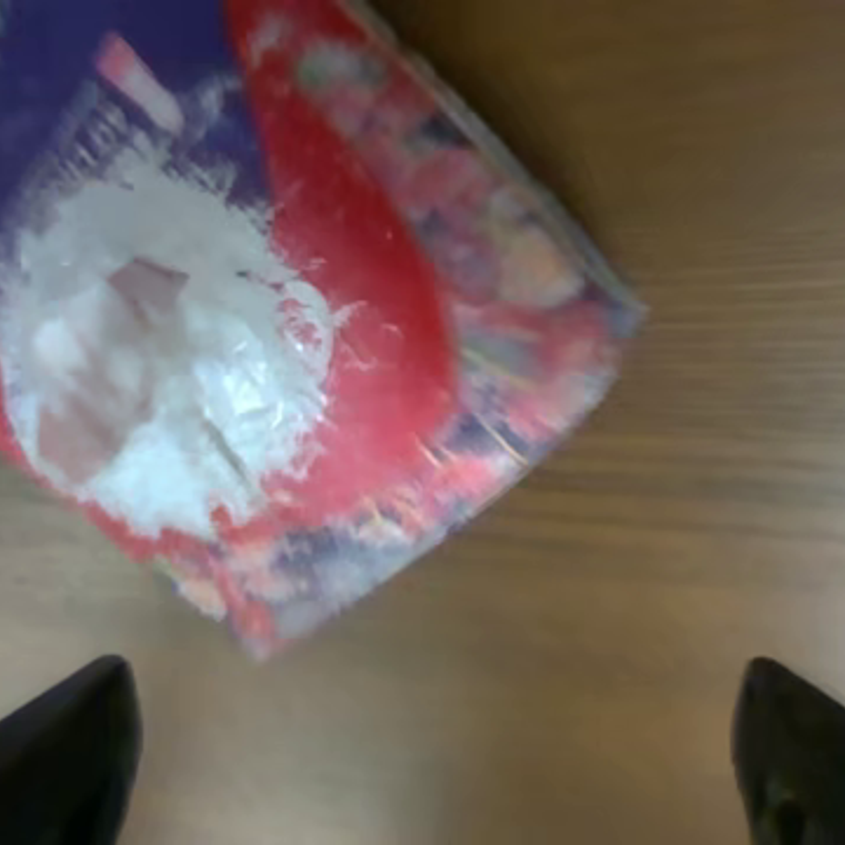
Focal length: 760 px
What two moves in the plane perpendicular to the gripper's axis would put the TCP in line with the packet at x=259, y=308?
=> left 29 millimetres, up 34 millimetres
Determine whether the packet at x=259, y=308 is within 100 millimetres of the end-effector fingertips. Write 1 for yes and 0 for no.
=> 1
